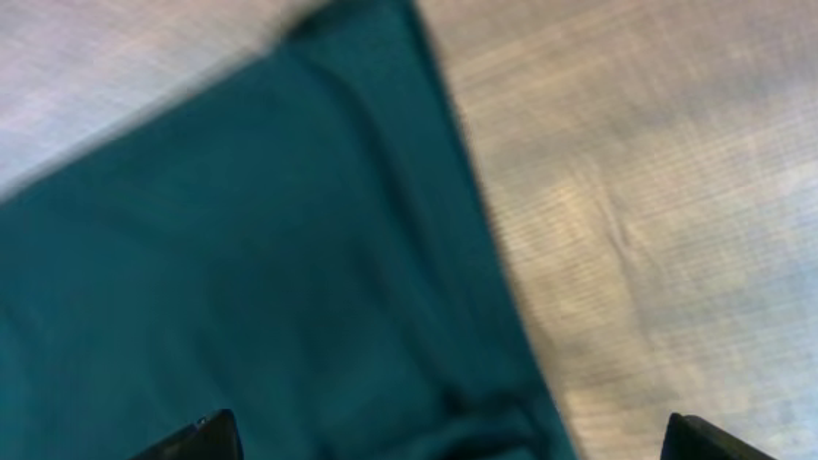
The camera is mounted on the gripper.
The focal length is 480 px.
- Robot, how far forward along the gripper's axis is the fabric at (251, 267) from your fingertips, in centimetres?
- 8.8 cm
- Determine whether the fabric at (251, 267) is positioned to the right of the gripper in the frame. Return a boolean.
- False
